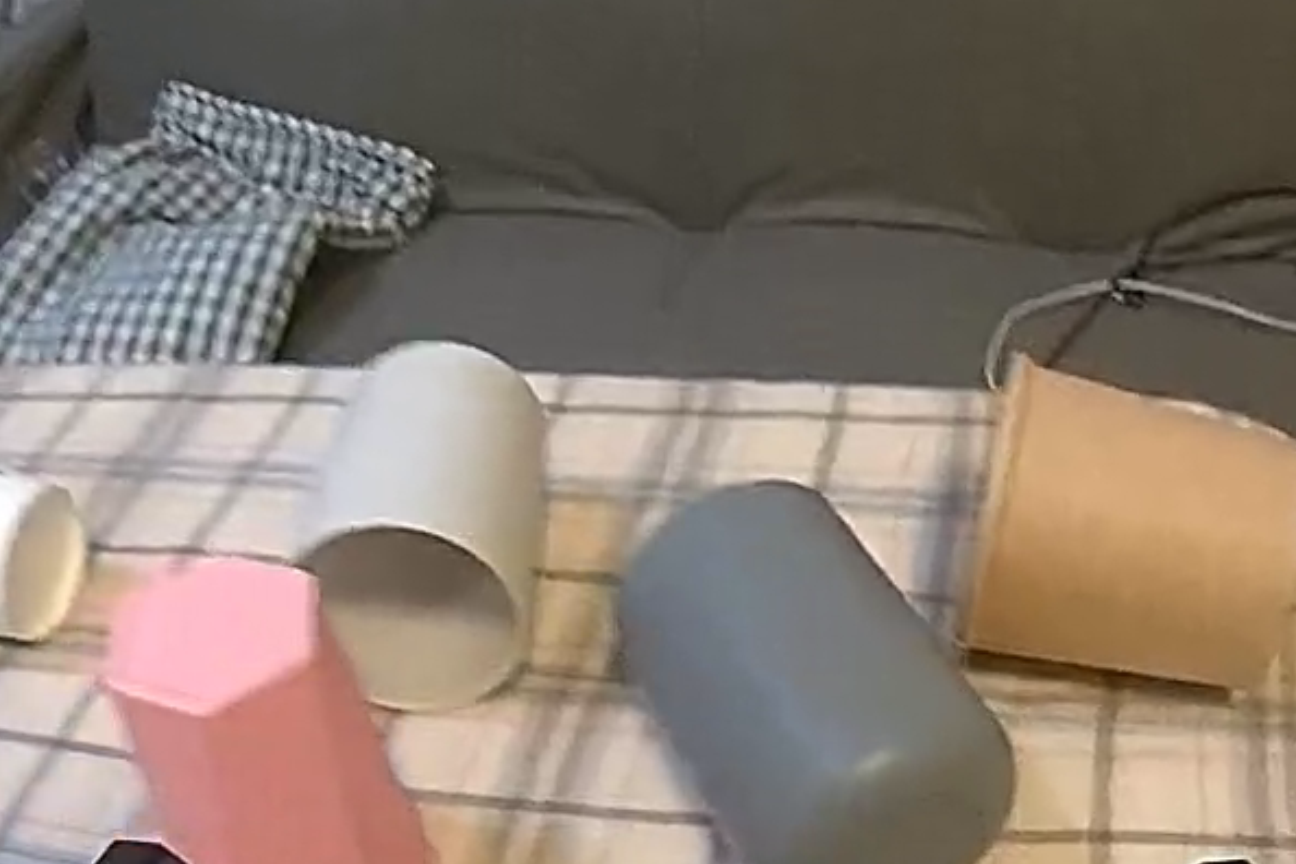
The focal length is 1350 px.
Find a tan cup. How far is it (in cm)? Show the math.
Position in the image: (1140, 542)
Opposite edges: (1117, 671), (1167, 401)
Apparent size = √((1167 - 1117)² + (671 - 401)²) = 275 px
True size ≈ 7.5 cm
Depth = focal length · true size / apparent size = 1350 · 7.5 / 275 = 36.8 cm
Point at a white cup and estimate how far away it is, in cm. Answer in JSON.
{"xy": [424, 522], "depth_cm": 35.3}
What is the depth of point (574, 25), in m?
1.012
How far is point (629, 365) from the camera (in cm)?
90.6
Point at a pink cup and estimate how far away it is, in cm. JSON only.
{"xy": [254, 740], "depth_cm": 27.3}
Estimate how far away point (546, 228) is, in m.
1.066
